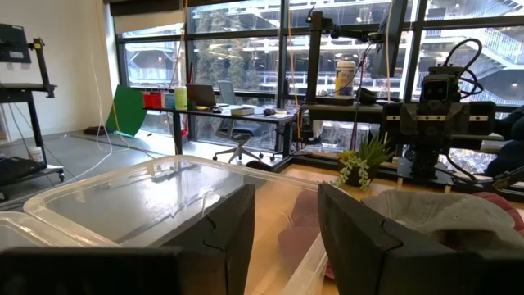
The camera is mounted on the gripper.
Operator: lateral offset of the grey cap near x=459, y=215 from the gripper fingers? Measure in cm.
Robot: Roughly 24.0 centimeters to the right for the grey cap near x=459, y=215.
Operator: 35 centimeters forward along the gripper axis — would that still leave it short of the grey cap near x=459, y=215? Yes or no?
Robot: no
